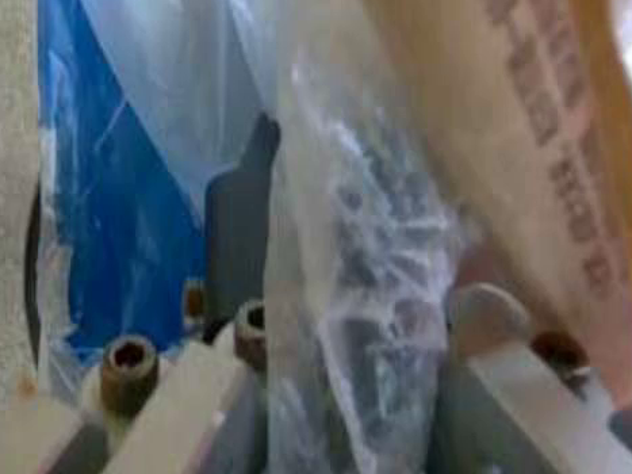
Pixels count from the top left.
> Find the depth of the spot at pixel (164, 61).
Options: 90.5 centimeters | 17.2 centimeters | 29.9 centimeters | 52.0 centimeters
17.2 centimeters
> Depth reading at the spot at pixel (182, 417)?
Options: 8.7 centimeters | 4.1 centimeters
8.7 centimeters
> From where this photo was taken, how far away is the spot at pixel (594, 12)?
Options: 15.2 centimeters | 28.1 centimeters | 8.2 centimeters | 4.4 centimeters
8.2 centimeters
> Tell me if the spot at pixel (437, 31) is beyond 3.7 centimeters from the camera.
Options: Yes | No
Yes
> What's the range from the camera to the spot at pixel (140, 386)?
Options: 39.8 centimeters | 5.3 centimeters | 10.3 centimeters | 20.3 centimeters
10.3 centimeters
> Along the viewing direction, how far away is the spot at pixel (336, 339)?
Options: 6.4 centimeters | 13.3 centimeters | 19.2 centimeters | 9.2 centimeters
9.2 centimeters
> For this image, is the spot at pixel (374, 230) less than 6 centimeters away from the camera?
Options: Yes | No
No
